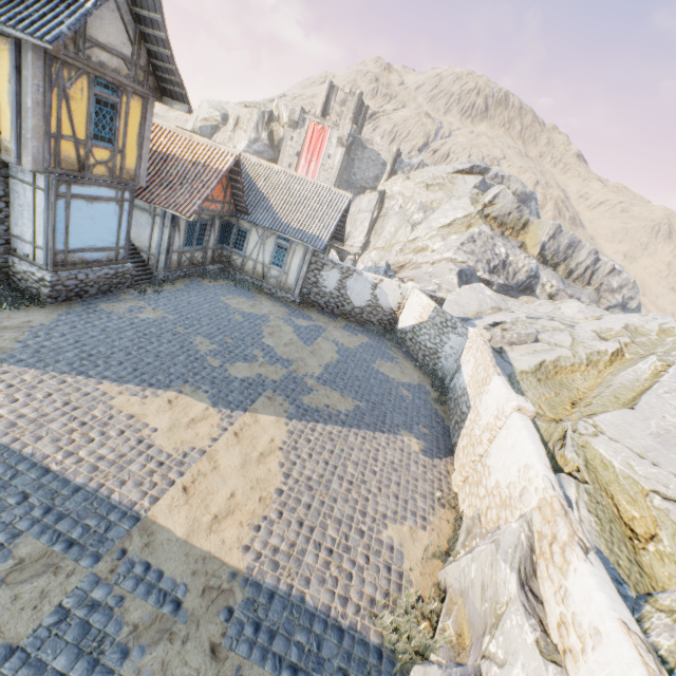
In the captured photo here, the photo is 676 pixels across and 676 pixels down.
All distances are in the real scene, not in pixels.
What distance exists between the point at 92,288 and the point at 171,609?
11.2 m

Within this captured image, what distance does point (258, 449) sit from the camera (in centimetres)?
856

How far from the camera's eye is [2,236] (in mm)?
10531

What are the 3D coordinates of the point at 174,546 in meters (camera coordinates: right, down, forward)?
(-2.85, 3.65, 5.91)

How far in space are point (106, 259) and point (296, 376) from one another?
27.4 feet

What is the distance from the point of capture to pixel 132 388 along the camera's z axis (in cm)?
895

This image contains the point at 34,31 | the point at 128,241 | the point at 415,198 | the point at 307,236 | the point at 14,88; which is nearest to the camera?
the point at 34,31

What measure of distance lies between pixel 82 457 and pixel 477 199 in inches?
1608

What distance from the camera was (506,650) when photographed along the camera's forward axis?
4750 mm

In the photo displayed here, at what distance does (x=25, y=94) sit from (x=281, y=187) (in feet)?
37.7

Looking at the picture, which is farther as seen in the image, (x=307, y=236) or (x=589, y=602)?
(x=307, y=236)

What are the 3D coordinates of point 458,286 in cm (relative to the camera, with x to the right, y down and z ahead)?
(825, -350, 2306)

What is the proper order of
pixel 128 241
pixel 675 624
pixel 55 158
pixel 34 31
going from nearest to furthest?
pixel 675 624 < pixel 34 31 < pixel 55 158 < pixel 128 241

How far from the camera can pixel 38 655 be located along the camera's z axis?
14.0ft

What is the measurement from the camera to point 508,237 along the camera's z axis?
112 ft

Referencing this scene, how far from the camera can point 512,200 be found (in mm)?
34500

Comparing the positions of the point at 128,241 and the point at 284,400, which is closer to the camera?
the point at 284,400

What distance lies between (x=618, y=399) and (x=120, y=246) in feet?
63.2

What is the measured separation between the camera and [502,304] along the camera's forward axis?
20016 millimetres

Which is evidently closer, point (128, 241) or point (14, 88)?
point (14, 88)

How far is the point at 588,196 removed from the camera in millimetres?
78375

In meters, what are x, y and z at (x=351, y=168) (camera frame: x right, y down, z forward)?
(1.95, -25.09, 50.03)

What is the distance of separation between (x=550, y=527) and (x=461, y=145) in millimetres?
88329
